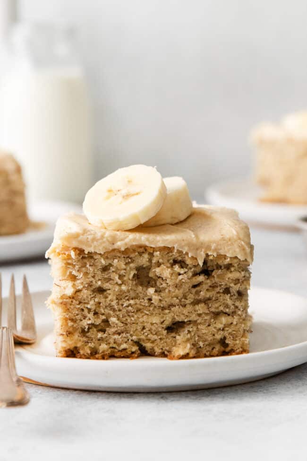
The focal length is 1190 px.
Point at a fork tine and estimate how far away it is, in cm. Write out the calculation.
Pixel: (27, 311)
Opposite edges: (23, 275), (33, 339)
Size in the image = √((33 - 23)² + (339 - 275)²) = 65 px
True size ≈ 2.5 cm
Depth = focal length × true size / size in the image = 1190 × 2.5 / 65 = 45.8 cm
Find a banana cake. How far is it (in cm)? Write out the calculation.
Pixel: (151, 279)
Opposite edges: (55, 280), (249, 277)
Size in the image = √((249 - 55)² + (280 - 277)²) = 194 px
True size ≈ 7.0 cm
Depth = focal length × true size / size in the image = 1190 × 7.0 / 194 = 42.9 cm
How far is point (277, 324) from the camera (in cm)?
45.7
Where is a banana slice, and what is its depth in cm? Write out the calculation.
Pixel: (125, 198)
Opposite edges: (86, 215), (162, 182)
Size in the image = √((162 - 86)² + (215 - 182)²) = 83 px
True size ≈ 3.0 cm
Depth = focal length × true size / size in the image = 1190 × 3.0 / 83 = 43.0 cm
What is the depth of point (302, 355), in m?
0.405
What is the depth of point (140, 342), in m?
0.430
